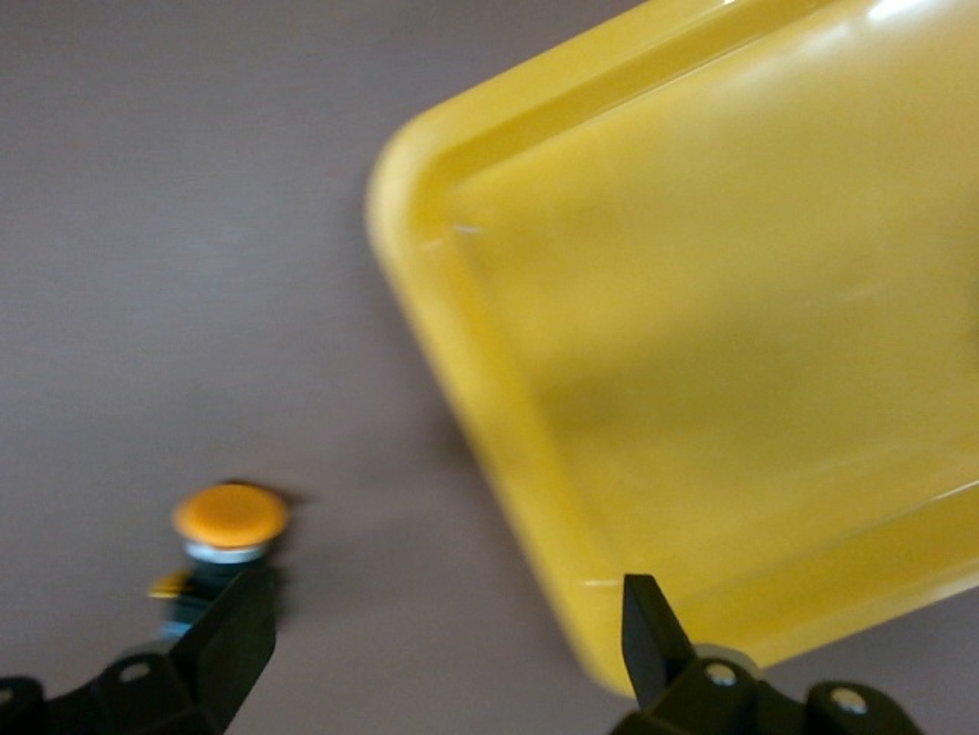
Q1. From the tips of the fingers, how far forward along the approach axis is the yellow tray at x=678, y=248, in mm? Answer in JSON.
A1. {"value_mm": 85}

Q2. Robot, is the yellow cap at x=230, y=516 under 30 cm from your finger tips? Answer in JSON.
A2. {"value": true}

